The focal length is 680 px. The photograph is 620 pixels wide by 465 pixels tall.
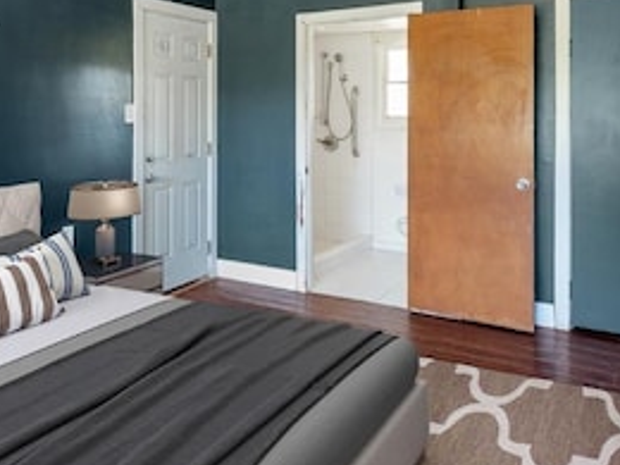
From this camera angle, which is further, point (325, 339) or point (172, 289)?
point (172, 289)

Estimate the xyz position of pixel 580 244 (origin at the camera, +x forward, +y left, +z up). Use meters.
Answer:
(4.64, -1.67, -0.04)

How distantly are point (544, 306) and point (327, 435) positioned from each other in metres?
3.11

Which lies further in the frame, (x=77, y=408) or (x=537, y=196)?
(x=537, y=196)

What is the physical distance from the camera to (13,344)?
2.50m

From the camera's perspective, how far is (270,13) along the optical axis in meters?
5.22

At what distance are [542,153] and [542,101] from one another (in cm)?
34

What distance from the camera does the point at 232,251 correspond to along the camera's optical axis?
5.65 m

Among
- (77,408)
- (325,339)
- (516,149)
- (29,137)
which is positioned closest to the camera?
(77,408)

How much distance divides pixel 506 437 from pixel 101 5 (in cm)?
336

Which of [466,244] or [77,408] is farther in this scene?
[466,244]

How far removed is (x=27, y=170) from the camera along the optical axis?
12.4ft

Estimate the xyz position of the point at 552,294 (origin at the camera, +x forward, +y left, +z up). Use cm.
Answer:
(478, -153, -37)

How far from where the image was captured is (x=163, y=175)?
4985mm

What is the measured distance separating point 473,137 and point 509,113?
10.5 inches

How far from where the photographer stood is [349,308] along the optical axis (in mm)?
5009

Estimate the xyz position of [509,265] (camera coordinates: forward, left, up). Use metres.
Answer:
(4.65, -1.24, -0.18)

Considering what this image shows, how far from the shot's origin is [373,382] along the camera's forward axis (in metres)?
2.44

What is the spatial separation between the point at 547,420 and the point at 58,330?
2187 mm

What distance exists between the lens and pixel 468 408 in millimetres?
3404

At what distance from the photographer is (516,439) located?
3130mm

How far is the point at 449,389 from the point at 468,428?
41 centimetres

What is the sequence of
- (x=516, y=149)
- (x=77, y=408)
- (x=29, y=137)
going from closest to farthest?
(x=77, y=408) → (x=29, y=137) → (x=516, y=149)
